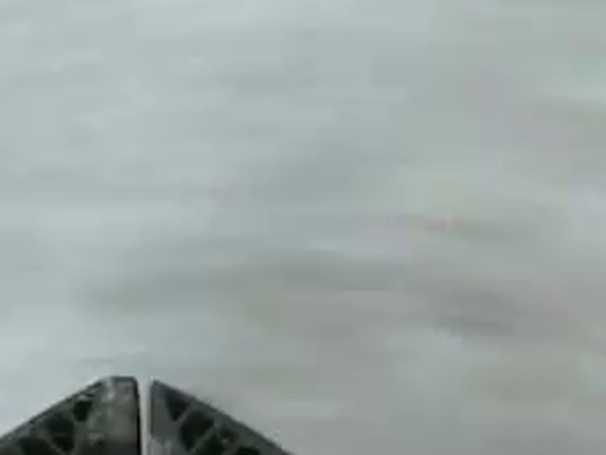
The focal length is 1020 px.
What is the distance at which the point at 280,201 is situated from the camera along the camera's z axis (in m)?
0.140

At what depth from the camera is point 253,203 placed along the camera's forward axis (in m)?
0.139

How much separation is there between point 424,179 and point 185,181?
0.109 feet

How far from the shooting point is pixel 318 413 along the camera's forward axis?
0.147m

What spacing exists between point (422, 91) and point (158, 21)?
0.122 ft

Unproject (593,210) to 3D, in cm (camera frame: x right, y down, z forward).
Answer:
(4.1, -0.2, 15.2)

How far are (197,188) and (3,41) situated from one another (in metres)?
0.032

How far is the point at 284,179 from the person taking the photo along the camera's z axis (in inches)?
5.50

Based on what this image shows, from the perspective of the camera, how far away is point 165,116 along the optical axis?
0.134 metres

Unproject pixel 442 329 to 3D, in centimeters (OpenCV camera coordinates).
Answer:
(2.0, 1.5, 14.9)

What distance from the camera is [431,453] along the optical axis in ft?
0.499

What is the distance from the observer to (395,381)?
0.488ft

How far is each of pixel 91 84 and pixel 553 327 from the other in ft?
0.245

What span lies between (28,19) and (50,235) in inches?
1.11

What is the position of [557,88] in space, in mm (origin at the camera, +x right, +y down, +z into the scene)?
(35, -19, 147)

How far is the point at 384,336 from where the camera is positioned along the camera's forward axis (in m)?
0.147

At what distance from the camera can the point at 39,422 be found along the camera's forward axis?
11.1 centimetres

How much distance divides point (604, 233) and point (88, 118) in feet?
0.246
